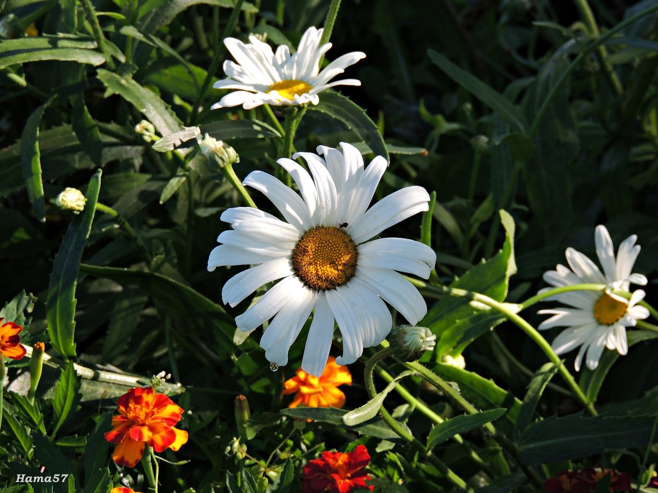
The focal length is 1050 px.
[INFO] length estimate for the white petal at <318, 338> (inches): 1.2
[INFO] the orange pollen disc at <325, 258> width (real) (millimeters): 25
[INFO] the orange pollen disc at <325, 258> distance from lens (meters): 0.406
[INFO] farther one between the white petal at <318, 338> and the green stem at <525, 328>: green stem
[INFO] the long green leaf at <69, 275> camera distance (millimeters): 463
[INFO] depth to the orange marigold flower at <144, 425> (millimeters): 419
